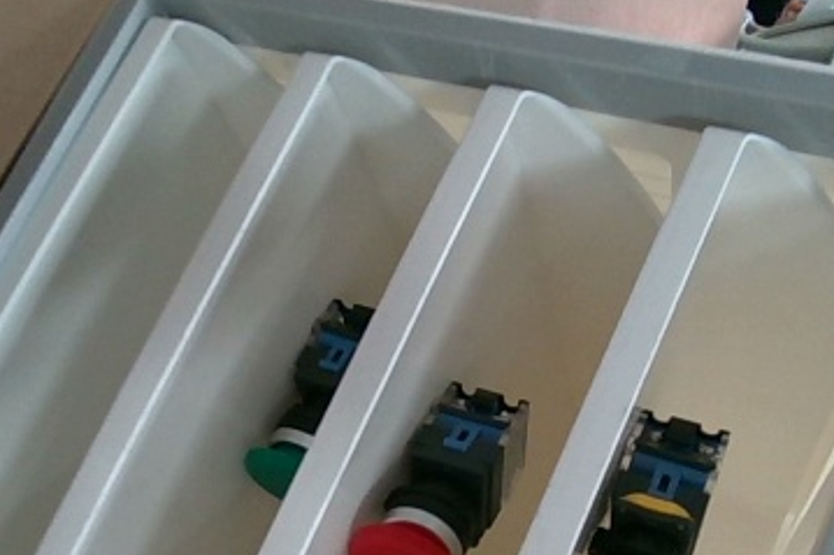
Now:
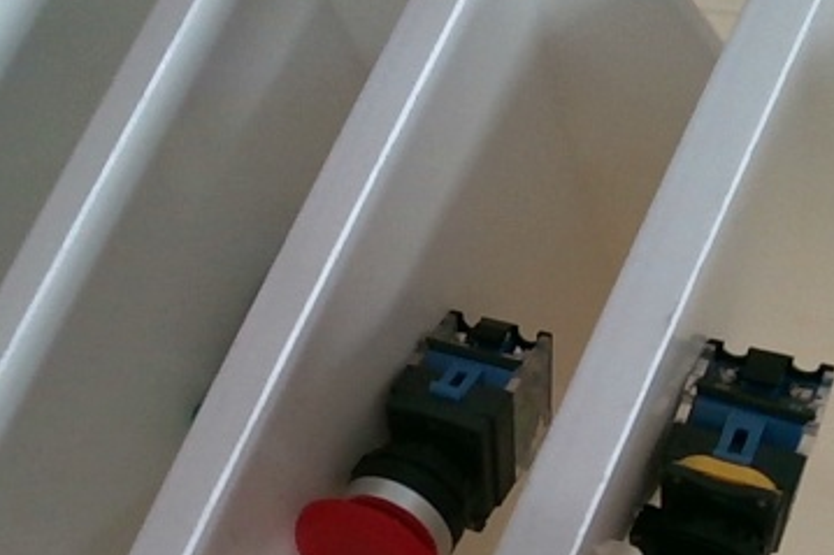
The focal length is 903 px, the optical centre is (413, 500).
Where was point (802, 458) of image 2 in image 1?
[707, 496]
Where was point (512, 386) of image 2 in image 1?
[503, 441]
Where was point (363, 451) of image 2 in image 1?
[391, 488]
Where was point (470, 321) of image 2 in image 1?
[468, 391]
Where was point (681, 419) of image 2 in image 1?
[625, 466]
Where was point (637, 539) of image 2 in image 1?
[593, 552]
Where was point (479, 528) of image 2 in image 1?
[475, 544]
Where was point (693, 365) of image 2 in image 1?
[633, 428]
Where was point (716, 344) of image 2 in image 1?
[648, 413]
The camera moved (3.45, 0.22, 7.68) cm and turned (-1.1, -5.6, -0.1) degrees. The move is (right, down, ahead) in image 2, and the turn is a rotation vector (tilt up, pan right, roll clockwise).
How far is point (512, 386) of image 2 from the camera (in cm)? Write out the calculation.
Match in image 1: (503, 441)
Lens distortion: small
Without the rotation = (503, 441) rotated by (1.1, 5.6, 0.1) degrees = (594, 423)
Shift in x = 594 - 512 = 82 px
Pixels from centre = 594 - 413 = 181 px
Depth = (focal length × move right - pixels from centre × move ahead) / shift = (903 × 3.45 - 181 × 7.68) / 82 = (3115.35 - 1390.08) / 82 = 1725.27 / 82 = 21.0 cm
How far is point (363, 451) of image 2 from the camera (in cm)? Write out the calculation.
Match in image 1: (391, 488)
Lens distortion: small
Without the rotation = (391, 488) rotated by (1.1, 5.6, 0.1) degrees = (479, 471)
Shift in x = 479 - 363 = 116 px
Pixels from centre = 479 - 413 = 66 px
Depth = (focal length × move right - pixels from centre × move ahead) / shift = (903 × 3.45 - 66 × 7.68) / 116 = (3115.35 - 506.88) / 116 = 2608.47 / 116 = 22.5 cm
